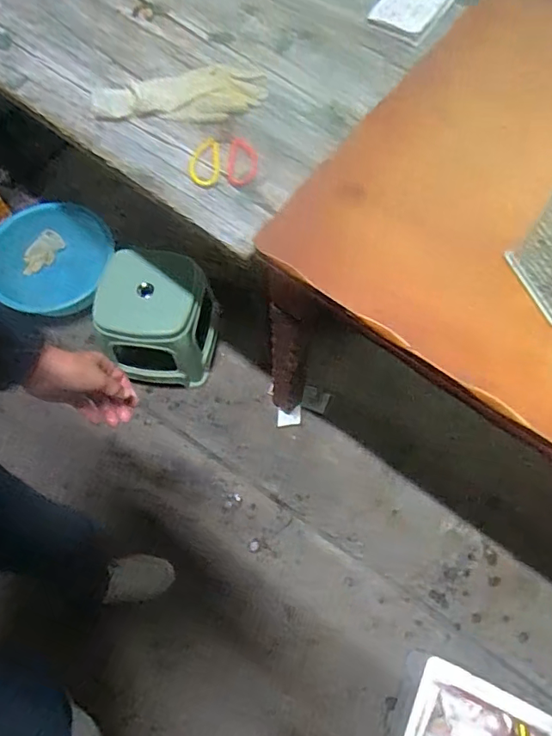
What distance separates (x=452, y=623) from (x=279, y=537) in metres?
0.487

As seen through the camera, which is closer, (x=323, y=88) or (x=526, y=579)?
(x=323, y=88)

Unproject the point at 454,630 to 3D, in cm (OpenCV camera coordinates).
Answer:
(44.7, 65.8, 128.5)

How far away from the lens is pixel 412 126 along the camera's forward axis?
2.897 ft

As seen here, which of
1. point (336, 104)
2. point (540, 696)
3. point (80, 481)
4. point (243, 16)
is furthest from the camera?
point (80, 481)

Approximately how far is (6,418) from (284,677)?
40.56 inches

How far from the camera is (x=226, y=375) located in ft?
5.171

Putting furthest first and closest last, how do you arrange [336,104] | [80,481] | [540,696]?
[80,481], [540,696], [336,104]

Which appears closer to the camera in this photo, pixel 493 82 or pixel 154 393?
pixel 493 82

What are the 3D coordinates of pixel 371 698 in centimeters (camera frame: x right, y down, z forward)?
(23.2, 80.7, 125.3)

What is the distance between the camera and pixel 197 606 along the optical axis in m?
1.352

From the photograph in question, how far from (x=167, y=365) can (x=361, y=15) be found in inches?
37.02

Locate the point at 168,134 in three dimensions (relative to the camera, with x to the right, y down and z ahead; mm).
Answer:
(-191, -416, 915)

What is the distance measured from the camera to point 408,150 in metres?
0.848

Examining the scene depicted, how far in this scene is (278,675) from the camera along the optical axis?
1267mm

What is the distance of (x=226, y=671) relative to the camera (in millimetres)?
1273

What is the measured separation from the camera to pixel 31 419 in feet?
4.904

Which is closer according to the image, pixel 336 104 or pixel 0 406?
pixel 336 104

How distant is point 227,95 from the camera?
3.060 feet

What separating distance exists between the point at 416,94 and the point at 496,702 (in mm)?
1220

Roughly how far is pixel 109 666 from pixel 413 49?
154.1 centimetres

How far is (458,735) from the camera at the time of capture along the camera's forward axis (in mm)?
1155

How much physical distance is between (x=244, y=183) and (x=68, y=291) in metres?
1.116
